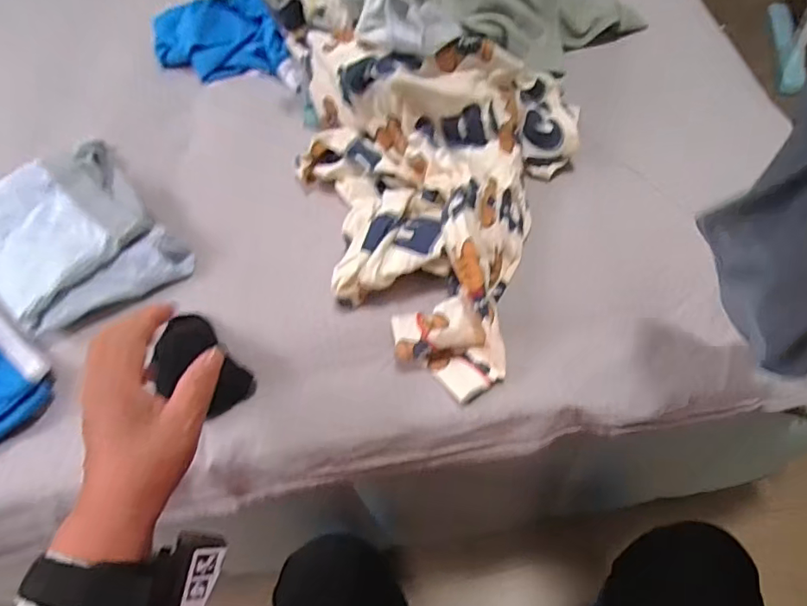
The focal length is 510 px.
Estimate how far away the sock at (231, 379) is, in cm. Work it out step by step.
Edge pixels: (167, 322), (236, 405)
Actual size ~ 9.7 cm
Size in the image = sqrt((236 - 167)**2 + (405 - 322)**2) = 108 px
Distance from the camera = focal length * actual size / size in the image = 510 * 9.7 / 108 = 45.8 cm
